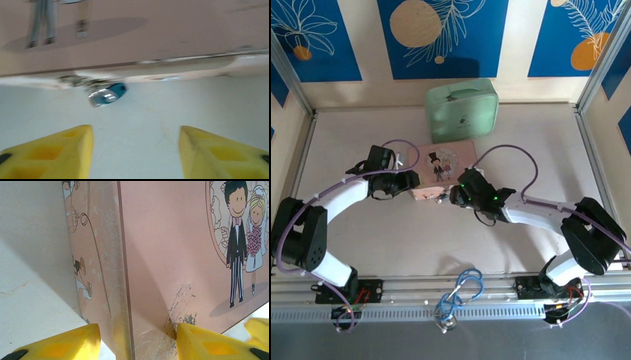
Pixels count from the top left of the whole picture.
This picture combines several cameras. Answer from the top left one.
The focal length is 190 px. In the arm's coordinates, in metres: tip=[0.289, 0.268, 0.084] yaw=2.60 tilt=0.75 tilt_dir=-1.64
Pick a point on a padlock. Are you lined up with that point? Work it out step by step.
Padlock: pixel (108, 94)
Spot straight below the gripper: (169, 122)
Error right in the picture ≈ -0.049 m
Error up in the picture ≈ 0.023 m
Picture right, in the arm's axes = (cos(yaw), sin(yaw)) = (cos(2.60), sin(2.60)) = (-0.857, 0.516)
Picture up, in the arm's axes = (-sin(yaw), cos(yaw)) = (-0.516, -0.857)
Move = error right × picture right + error up × picture up = -0.049 × (-0.857, 0.516) + 0.023 × (-0.516, -0.857) = (0.030, -0.045) m
Target = tip + move = (0.289, 0.268) + (0.030, -0.045) = (0.319, 0.223) m
Distance to move = √(0.030² + (-0.045)²) = 0.054 m
Lined up (within 0.02 m)? 0.054 ≥ 0.02, so no
